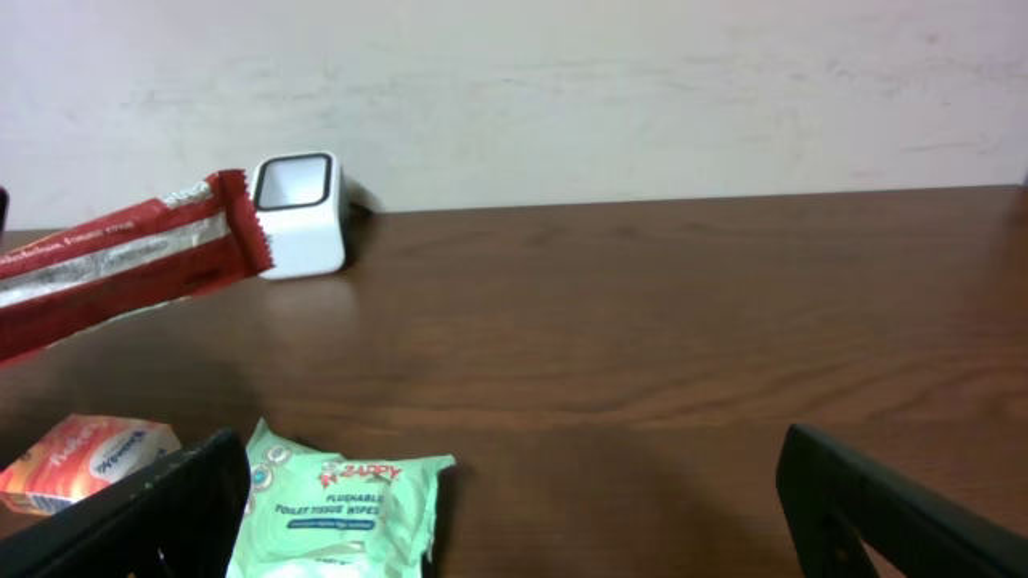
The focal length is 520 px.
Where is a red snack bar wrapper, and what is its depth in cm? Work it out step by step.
Position in the image: (172, 248)
Endpoints: (105, 217), (136, 308)
Size in the image = √((136 - 105)² + (308 - 217)²) = 96 px
Real size ≈ 3.5 cm
Distance from the camera = focal length · real size / size in the image = 520 · 3.5 / 96 = 19.0 cm
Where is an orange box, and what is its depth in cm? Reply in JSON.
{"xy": [93, 448], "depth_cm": 28.0}
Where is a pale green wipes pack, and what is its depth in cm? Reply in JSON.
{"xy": [341, 512], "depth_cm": 24.1}
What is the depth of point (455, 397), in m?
0.341
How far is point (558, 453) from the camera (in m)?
0.297
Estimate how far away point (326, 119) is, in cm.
55.8
